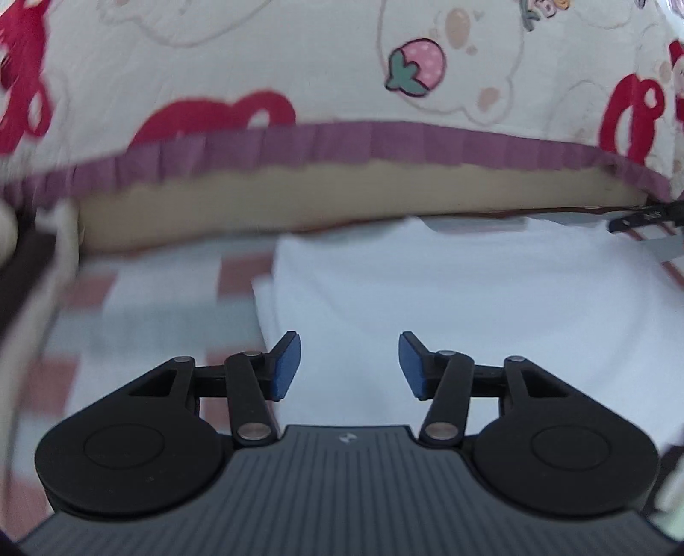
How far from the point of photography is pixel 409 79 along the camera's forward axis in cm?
29.4

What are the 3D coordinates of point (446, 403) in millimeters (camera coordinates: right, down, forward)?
(25, 34, 71)

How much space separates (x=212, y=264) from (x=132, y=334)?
0.391 feet

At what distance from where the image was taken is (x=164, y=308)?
0.276 meters

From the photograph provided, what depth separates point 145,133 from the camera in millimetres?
274

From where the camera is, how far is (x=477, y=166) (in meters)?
0.370

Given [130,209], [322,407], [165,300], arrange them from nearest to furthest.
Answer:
[322,407]
[165,300]
[130,209]

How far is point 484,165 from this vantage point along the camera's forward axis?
0.367 meters

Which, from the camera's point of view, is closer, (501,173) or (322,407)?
(322,407)

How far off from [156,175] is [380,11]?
0.989ft

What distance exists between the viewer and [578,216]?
0.432 metres

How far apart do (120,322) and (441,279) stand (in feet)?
1.059

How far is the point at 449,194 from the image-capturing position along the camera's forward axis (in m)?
0.390

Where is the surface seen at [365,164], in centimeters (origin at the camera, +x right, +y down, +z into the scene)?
(2.2, -11.5, 34.8)

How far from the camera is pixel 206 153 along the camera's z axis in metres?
0.305

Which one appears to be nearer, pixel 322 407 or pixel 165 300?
pixel 322 407

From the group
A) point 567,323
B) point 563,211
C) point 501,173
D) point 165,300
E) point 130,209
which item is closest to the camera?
point 567,323

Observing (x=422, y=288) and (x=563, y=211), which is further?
(x=563, y=211)

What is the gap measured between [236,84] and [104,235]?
264 mm

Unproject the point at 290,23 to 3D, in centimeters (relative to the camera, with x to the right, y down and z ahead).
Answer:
(-5.5, -23.7, 24.1)

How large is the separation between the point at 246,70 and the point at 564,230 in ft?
1.428

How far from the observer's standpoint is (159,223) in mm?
344

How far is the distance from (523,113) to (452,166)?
126 millimetres
